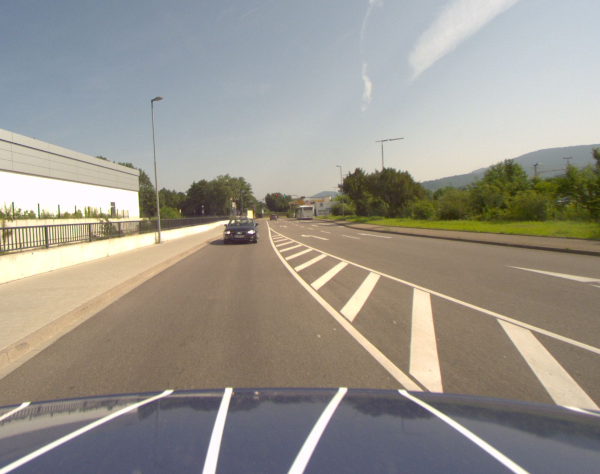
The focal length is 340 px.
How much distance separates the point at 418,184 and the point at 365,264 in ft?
103

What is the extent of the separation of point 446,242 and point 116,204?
35491 millimetres

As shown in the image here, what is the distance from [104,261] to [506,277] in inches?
481

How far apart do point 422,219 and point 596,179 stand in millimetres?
10778

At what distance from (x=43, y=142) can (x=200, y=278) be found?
26174mm

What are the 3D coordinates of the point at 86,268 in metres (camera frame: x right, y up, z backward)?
(-6.97, -1.06, -9.88)

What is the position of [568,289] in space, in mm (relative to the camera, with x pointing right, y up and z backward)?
(5108, -996, -8047)

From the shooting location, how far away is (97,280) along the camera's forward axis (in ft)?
26.0

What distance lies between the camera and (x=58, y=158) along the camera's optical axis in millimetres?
26508

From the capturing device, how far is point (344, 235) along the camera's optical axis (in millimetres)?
23979

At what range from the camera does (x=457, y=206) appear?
2794 centimetres

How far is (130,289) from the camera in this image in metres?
7.23

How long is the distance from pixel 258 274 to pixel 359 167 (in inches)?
1903

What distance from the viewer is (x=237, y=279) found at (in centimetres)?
884

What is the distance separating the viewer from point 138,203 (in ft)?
145

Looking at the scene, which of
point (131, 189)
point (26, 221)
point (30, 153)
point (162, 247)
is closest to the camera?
point (162, 247)

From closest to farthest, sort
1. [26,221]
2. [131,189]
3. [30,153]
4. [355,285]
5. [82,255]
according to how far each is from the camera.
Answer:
[355,285], [82,255], [26,221], [30,153], [131,189]

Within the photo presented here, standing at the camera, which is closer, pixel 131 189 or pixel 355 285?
pixel 355 285

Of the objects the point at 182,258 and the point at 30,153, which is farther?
the point at 30,153

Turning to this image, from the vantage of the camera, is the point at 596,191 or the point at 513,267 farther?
the point at 596,191

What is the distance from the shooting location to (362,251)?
49.0 feet

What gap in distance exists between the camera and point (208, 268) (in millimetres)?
10589

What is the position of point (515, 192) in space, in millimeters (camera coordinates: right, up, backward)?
(15078, 3388, -28405)
